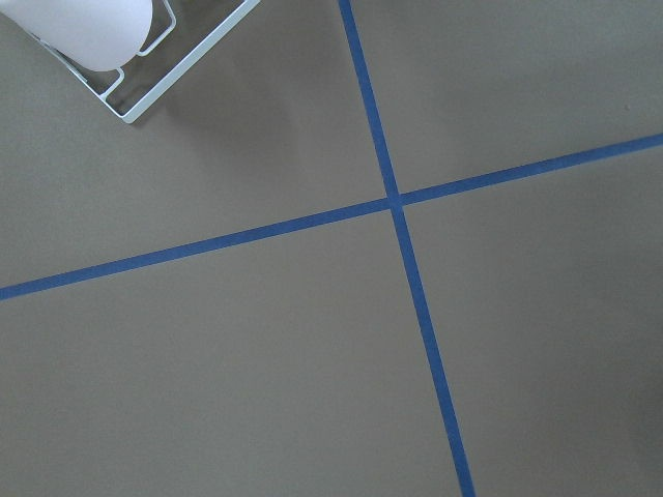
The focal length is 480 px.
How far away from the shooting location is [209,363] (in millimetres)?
390

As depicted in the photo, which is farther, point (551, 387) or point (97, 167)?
point (97, 167)

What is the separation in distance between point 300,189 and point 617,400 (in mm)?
300

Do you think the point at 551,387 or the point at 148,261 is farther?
the point at 148,261

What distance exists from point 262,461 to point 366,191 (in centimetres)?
23.2

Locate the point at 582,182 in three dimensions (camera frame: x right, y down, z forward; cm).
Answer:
(20.4, -5.6, 39.1)

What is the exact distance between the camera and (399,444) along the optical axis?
0.377 meters

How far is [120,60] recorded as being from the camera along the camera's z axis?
331mm

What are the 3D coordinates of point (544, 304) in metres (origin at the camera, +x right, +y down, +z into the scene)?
(0.169, 0.043, 0.383)

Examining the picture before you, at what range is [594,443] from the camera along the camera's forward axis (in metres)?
0.371

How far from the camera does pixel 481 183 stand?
0.395 m

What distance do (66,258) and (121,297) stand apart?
0.193 ft

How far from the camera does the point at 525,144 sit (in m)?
0.397

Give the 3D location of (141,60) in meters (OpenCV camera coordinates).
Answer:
(-0.165, -0.165, 0.417)

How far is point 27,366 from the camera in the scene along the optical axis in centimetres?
39.6

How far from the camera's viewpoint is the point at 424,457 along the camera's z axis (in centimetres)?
37.5

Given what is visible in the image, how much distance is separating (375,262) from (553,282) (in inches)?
5.61

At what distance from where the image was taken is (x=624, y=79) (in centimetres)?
39.9

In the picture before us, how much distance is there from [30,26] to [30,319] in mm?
233

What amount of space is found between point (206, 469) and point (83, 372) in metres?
0.128
